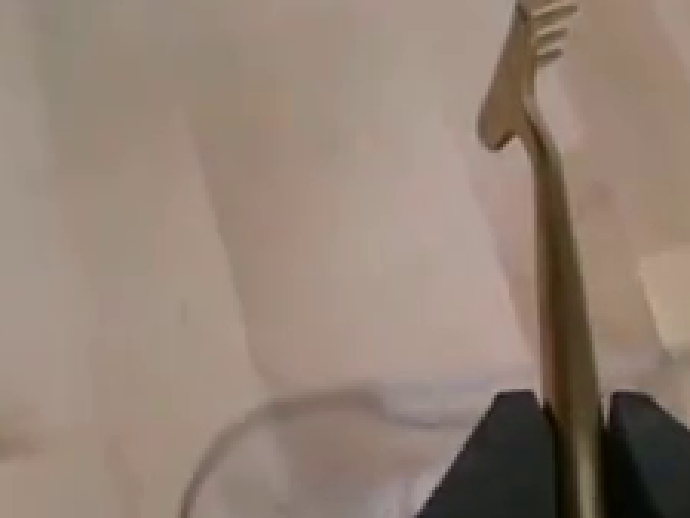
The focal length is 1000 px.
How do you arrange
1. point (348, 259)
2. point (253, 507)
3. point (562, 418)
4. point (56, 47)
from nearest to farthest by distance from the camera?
point (562, 418) → point (253, 507) → point (348, 259) → point (56, 47)

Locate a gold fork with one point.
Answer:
(547, 225)

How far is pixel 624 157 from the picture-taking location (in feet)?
1.206

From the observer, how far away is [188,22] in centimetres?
38.9

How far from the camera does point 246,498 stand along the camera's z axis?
0.333 metres

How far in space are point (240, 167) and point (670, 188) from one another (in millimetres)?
159

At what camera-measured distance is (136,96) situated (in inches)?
14.94

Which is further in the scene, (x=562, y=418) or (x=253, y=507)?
(x=253, y=507)

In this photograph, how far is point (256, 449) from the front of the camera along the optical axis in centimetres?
33.8

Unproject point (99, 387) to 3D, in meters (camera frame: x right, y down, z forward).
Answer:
(-0.080, 0.044, 0.346)

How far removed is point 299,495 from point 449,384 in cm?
6.3

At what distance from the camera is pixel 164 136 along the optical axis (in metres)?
0.374

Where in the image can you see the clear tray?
(246, 488)

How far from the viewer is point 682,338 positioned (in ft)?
1.131

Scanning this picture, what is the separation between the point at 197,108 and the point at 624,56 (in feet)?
0.537

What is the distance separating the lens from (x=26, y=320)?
35.4cm

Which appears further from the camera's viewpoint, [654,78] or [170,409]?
[654,78]

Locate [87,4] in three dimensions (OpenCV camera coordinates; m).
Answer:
(-0.094, -0.095, 0.392)

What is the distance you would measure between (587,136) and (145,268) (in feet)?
0.551
